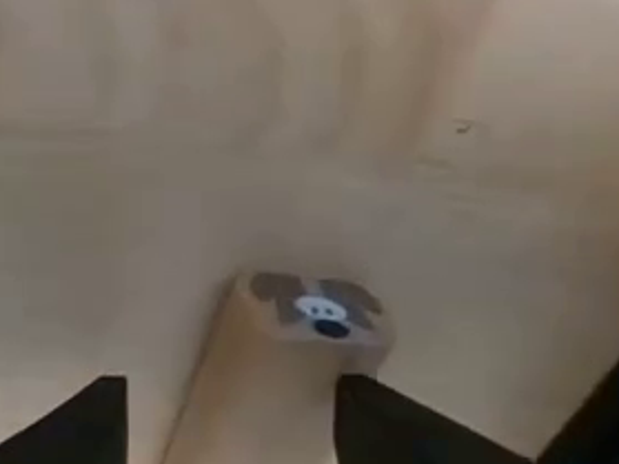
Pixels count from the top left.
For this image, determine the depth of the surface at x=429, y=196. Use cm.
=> 11.5cm from the camera.
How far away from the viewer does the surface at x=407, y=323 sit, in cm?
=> Roughly 13.1cm.
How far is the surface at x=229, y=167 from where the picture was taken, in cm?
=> I'd estimate 10.1cm.
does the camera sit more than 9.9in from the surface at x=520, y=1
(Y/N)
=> N
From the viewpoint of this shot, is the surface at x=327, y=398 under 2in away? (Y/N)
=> N
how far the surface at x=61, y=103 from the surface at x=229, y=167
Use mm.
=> Looks like 25mm.
